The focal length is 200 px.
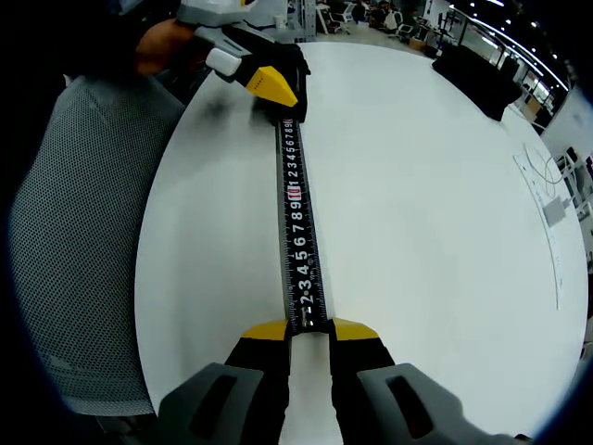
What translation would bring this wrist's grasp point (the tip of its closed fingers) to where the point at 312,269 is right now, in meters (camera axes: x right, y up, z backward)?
(0.001, 0.035, 0.000)

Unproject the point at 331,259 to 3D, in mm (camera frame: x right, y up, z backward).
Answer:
(19, -23, -142)

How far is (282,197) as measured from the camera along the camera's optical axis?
5.83 inches

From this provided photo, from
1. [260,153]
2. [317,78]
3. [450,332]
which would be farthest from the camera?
[317,78]

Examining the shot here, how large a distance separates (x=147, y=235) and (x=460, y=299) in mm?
303

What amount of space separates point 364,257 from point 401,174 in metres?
0.09

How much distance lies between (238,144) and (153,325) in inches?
8.00

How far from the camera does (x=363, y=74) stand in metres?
0.26

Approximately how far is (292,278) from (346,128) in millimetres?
167

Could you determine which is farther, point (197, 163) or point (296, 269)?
point (197, 163)

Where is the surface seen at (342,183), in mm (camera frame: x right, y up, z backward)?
(33, 39, -166)

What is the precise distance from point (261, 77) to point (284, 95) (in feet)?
0.09

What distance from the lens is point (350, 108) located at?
21.0 centimetres

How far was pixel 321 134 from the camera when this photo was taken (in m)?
0.19

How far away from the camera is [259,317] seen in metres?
0.13

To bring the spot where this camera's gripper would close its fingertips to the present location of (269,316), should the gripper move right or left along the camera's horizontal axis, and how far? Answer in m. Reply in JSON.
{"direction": "left", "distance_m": 0.029}

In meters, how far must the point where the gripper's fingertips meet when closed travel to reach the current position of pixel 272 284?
0.04

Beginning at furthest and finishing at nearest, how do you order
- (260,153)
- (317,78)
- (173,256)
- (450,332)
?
(317,78)
(260,153)
(173,256)
(450,332)

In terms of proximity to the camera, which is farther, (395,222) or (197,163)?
(197,163)

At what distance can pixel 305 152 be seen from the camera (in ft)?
0.59

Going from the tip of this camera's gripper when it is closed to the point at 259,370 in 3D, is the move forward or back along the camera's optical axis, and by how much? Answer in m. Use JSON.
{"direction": "back", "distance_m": 0.064}

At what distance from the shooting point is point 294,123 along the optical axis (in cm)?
18.3

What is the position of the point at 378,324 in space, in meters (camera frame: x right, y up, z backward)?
(0.053, -0.069, -0.121)

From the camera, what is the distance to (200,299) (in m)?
0.13

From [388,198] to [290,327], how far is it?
129 millimetres

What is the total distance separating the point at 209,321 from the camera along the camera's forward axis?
0.413ft
